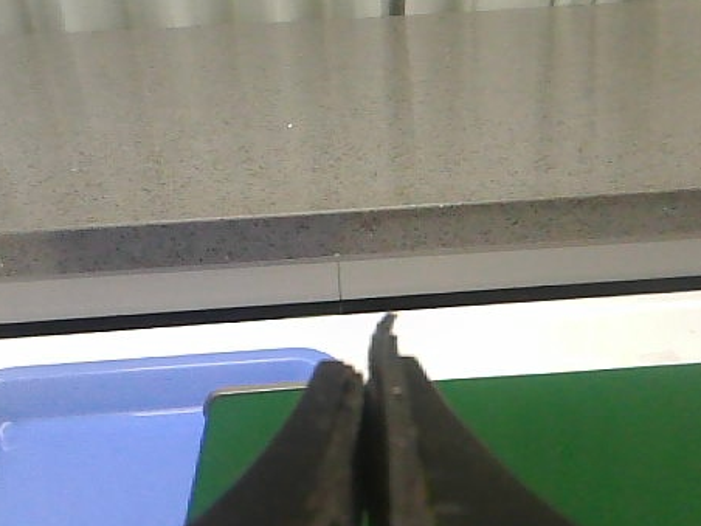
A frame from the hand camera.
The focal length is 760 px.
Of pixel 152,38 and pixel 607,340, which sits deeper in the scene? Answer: pixel 152,38
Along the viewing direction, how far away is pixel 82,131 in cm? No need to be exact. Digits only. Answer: 75
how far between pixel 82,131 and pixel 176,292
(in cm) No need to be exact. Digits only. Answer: 24
